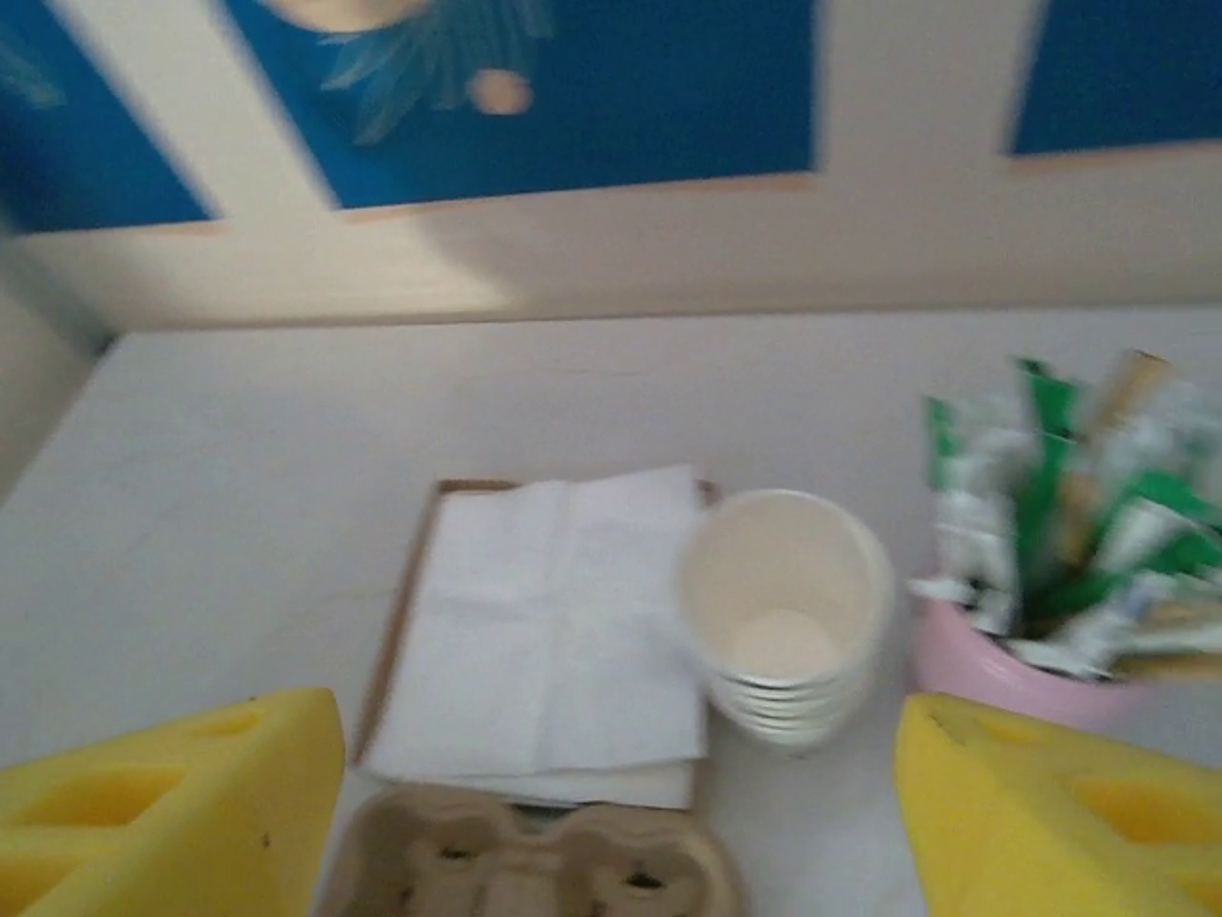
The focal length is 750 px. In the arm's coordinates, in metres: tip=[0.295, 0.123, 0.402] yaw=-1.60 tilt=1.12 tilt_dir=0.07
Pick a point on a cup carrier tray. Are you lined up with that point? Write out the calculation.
Cup carrier tray: at (535, 864)
Where the gripper would land, going straight down: below the image
Error right in the image ~ -0.104 m
Error up in the image ~ 0.032 m
Image right, in the arm's axes = (cos(yaw), sin(yaw)) = (cos(-1.60), sin(-1.60)) = (-0.029, -1.000)
Image up, in the arm's axes = (-sin(yaw), cos(yaw)) = (1.000, -0.029)
Move = error right * image right + error up * image up = -0.104 * (-0.029, -1.000) + 0.032 * (1.000, -0.029) = (0.035, 0.103) m
Target = tip + move = (0.295, 0.123) + (0.035, 0.103) = (0.330, 0.226) m
Distance to move = sqrt(0.035**2 + 0.103**2) = 0.109 m
Lined up (within 0.02 m)? 0.109 >= 0.02, so no
